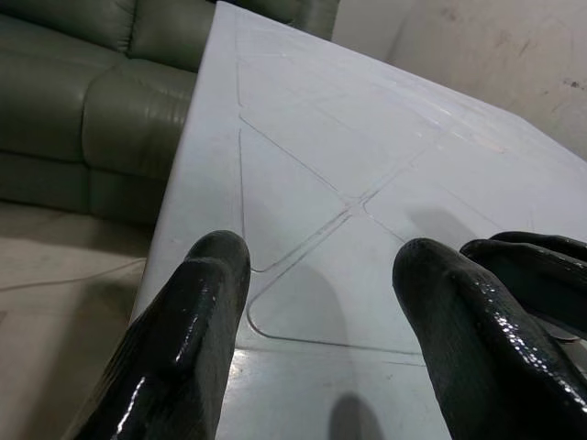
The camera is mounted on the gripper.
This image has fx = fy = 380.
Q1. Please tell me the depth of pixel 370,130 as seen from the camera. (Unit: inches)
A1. 14.2

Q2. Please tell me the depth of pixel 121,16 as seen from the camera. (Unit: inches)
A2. 43.7

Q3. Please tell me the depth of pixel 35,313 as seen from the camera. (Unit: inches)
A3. 32.6

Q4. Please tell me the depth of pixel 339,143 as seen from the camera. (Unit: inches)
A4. 11.8

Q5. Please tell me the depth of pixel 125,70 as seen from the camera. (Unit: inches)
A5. 38.6

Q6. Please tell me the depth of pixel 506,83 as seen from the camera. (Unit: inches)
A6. 42.1

